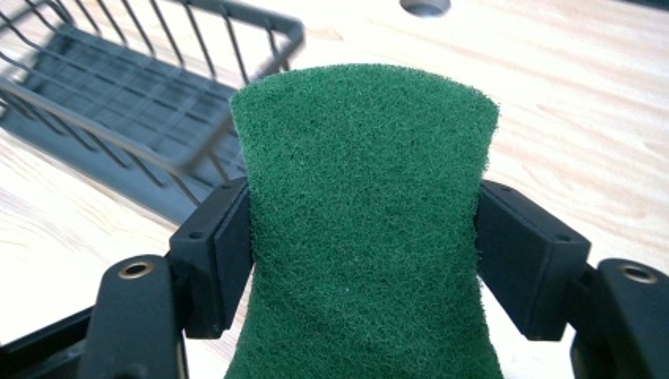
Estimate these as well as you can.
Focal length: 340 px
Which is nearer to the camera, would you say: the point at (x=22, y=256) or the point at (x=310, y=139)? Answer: The point at (x=310, y=139), by the look of it.
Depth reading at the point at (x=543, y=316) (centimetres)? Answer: Roughly 6.8 cm.
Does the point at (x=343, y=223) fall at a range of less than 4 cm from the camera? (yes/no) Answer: no
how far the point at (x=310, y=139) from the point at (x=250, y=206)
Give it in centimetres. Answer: About 2.4 cm, straight-line.
